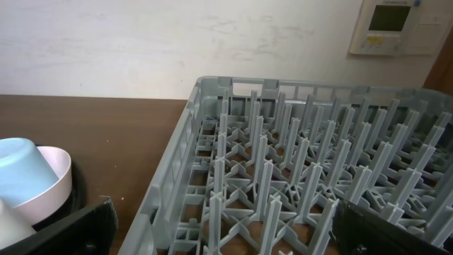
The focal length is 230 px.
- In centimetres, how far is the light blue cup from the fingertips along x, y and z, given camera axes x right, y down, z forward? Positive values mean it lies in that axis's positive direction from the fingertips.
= (-22.7, 2.4, 17.0)
